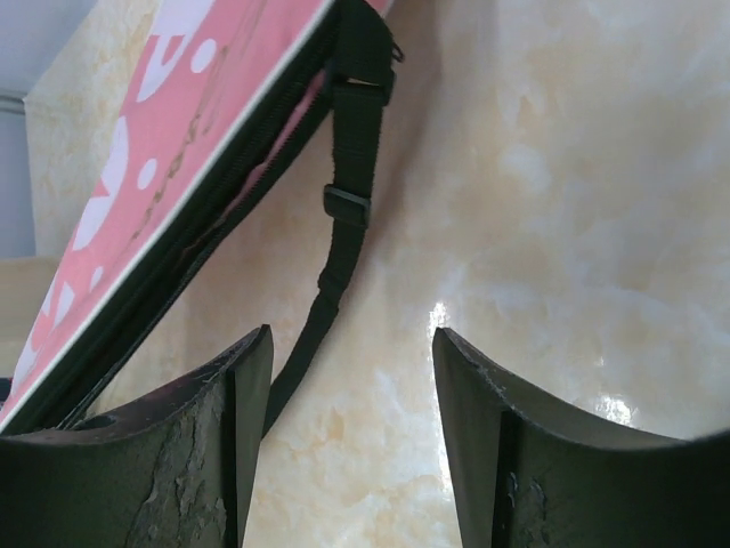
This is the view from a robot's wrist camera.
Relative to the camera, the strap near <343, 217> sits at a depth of 21 centimeters.
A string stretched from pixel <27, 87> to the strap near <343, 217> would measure 76 centimeters.
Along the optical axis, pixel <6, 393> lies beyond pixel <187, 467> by 37 centimeters.
